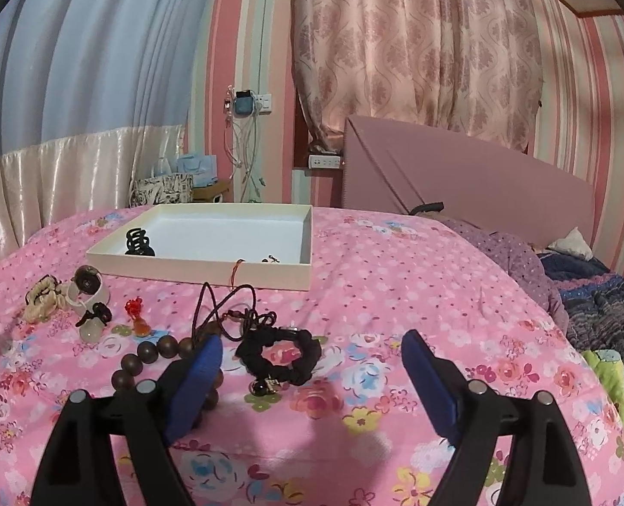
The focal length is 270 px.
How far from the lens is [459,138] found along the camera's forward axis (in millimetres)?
1060

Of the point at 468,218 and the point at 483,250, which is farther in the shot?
the point at 468,218

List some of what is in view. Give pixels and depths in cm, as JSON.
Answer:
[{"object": "bed", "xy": [396, 287], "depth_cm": 30.6}, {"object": "amber pendant", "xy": [137, 319], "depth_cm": 22.0}]

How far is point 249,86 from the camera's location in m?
1.029

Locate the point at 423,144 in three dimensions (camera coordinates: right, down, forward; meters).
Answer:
(0.504, -0.492, 1.061)

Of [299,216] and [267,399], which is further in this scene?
[299,216]

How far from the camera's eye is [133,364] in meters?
0.162

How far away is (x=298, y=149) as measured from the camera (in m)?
1.159

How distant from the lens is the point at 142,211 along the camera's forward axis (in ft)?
1.765

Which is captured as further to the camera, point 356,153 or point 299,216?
point 356,153

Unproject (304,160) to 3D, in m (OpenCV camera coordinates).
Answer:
(-0.033, -0.427, 1.178)

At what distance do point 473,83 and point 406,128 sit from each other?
0.504 metres

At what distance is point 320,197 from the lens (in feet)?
4.104

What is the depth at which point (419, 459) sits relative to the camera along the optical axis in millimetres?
119

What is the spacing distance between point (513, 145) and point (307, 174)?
46.56 inches

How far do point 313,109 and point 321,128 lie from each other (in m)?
0.099

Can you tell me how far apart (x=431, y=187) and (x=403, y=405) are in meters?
1.130

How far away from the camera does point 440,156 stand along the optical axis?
1.072 meters
